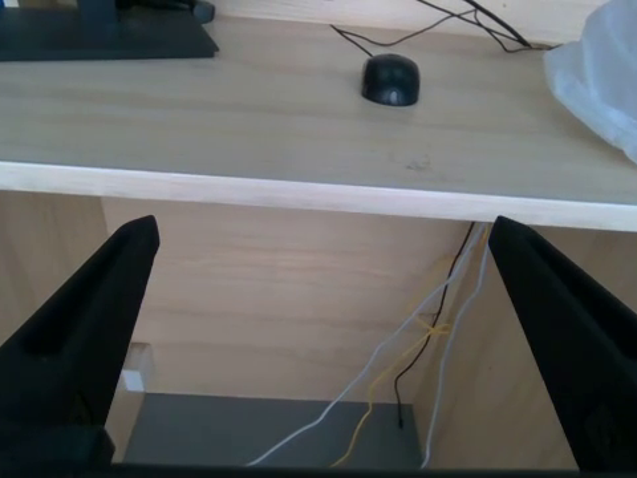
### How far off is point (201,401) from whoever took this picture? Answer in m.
1.094 m

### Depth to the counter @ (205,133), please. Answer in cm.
29.7 cm

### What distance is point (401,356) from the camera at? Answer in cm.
102.4 cm

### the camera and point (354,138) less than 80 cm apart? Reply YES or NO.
YES

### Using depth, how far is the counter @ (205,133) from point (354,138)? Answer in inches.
4.2 in

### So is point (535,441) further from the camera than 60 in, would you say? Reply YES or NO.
NO

